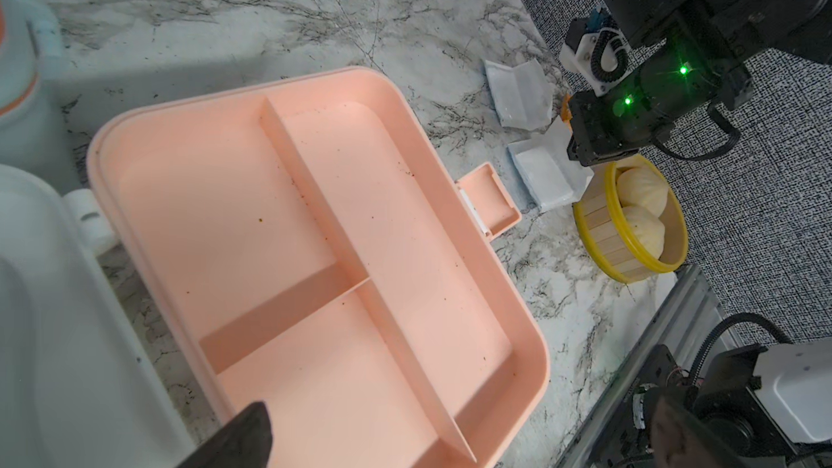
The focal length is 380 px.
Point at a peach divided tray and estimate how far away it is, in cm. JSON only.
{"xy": [303, 233], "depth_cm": 19.6}
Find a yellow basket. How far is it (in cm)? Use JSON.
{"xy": [610, 241], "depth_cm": 47.6}
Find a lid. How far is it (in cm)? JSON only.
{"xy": [41, 432], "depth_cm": 13.0}
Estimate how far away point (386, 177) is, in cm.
23.1
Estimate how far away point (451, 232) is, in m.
0.24
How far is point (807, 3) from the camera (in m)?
0.22
